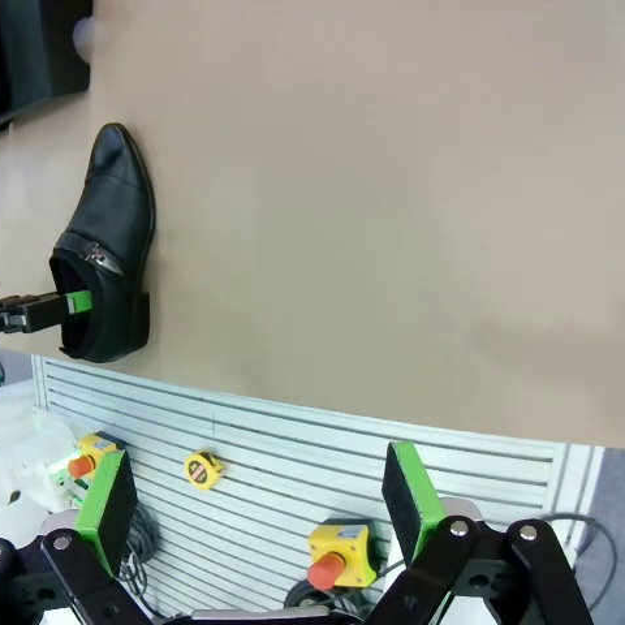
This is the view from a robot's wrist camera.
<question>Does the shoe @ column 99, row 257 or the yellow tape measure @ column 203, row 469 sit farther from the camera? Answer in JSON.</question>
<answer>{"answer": "yellow tape measure"}</answer>
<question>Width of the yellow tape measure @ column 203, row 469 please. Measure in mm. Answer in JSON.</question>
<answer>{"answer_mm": 58}</answer>
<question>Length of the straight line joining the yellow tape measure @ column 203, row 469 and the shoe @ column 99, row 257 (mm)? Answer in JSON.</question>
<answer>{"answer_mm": 380}</answer>
